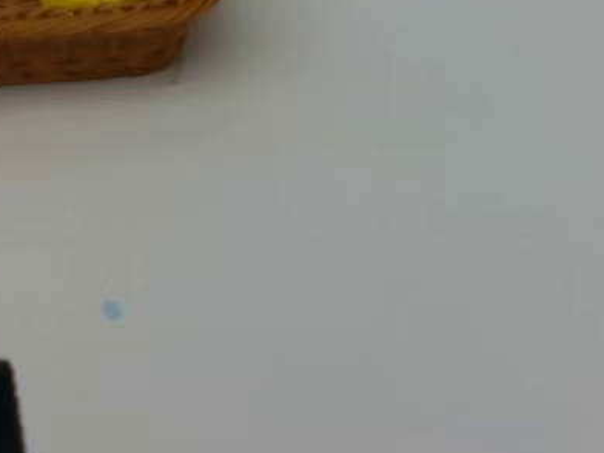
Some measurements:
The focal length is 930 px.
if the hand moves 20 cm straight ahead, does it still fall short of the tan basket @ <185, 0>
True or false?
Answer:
true
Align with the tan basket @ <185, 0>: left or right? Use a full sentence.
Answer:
Relative to the end effector, the tan basket @ <185, 0> falls on the left.
